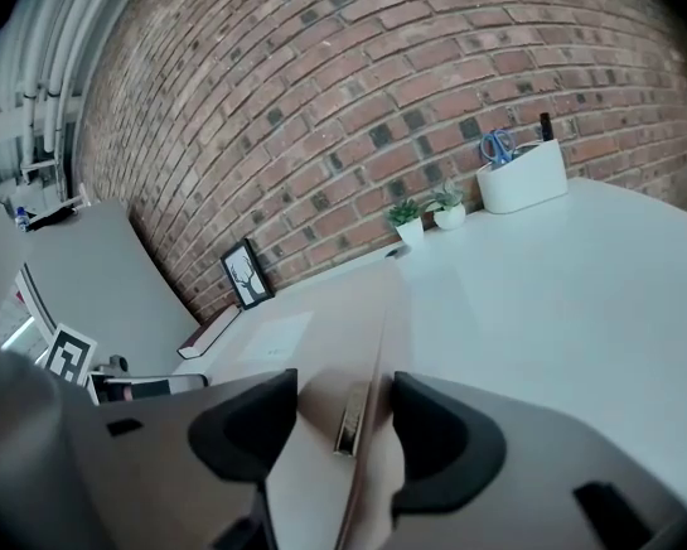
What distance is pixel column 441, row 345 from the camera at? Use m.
0.166

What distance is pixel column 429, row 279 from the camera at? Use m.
0.260

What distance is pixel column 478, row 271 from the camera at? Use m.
0.215

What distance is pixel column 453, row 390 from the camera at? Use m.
0.066

